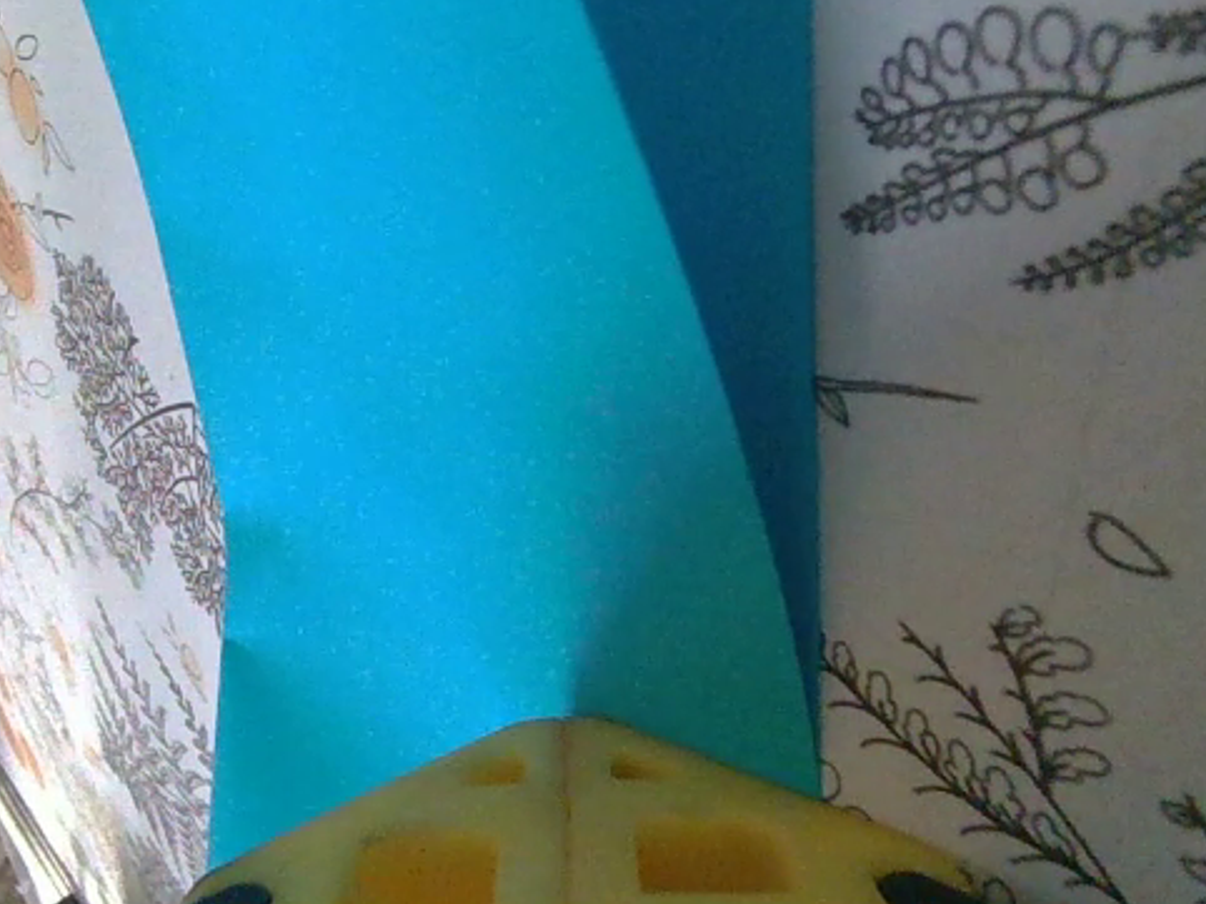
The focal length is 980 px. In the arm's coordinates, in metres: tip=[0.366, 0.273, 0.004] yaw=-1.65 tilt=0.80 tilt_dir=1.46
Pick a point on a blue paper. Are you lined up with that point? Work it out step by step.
Blue paper: at (491, 507)
Spot straight below the gripper: (578, 765)
Offset right in the picture ≈ -0.010 m
Offset up in the picture ≈ 0.025 m
Picture right, in the arm's axes = (cos(yaw), sin(yaw)) = (cos(-1.65), sin(-1.65)) = (-0.079, -0.997)
Picture up, in the arm's axes = (-sin(yaw), cos(yaw)) = (0.997, -0.079)
Move = offset right × picture right + offset up × picture up = -0.010 × (-0.079, -0.997) + 0.025 × (0.997, -0.079) = (0.026, 0.008) m
Target = tip + move = (0.366, 0.273) + (0.026, 0.008) = (0.392, 0.281) m
Length of the move = √(0.026² + 0.008²) = 0.027 m
Lined up (within 0.02 m)? 0.027 ≥ 0.02, so no
